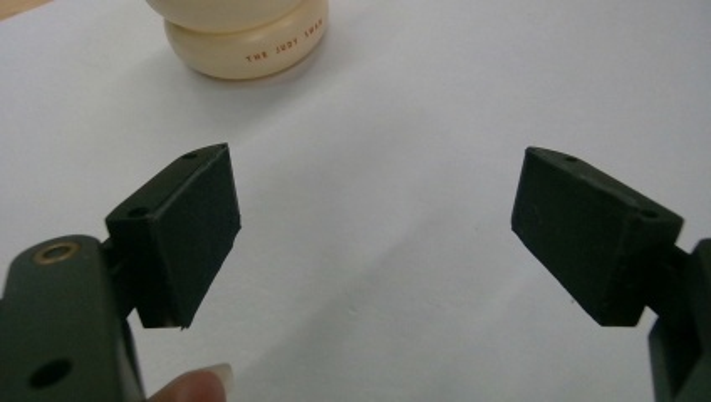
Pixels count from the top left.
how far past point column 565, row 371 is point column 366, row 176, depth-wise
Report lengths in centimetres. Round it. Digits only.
5

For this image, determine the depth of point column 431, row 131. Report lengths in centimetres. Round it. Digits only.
20

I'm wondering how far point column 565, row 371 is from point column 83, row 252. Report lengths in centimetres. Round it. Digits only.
15

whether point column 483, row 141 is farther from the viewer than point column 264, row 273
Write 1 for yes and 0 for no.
1

